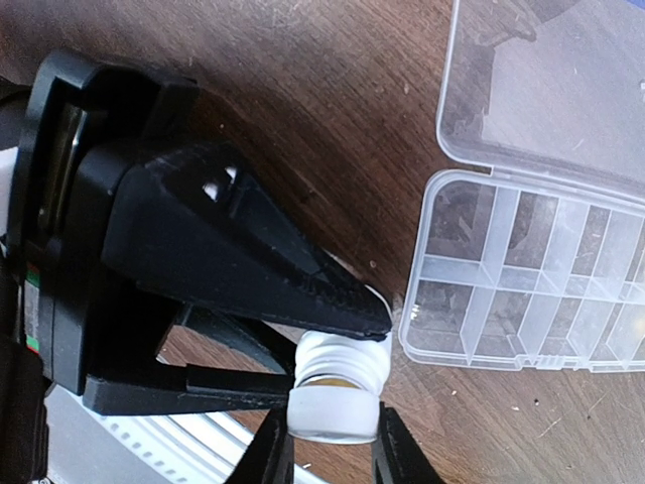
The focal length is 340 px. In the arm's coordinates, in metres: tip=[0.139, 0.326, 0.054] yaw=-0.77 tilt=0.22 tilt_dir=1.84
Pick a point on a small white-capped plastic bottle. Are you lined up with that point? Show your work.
Small white-capped plastic bottle: at (341, 372)
Spot straight below the gripper: (352, 343)
Offset right in the image ≈ 0.002 m
Offset up in the image ≈ 0.020 m (measured in the arm's xy plane; from this camera angle, the point appears below the landing spot)
Image right, in the arm's axes = (cos(yaw), sin(yaw)) = (cos(-0.77), sin(-0.77)) = (0.718, -0.696)
Image up, in the arm's axes = (-sin(yaw), cos(yaw)) = (0.696, 0.718)
Move = offset right × image right + offset up × image up = 0.002 × (0.718, -0.696) + 0.020 × (0.696, 0.718) = (0.015, 0.013) m
New position = tip + move = (0.139, 0.326) + (0.015, 0.013) = (0.154, 0.339) m
Length of the move = √(0.015² + 0.013²) = 0.01985 m
Lined up (within 0.02 m)? 0.01985 < 0.02, so yes
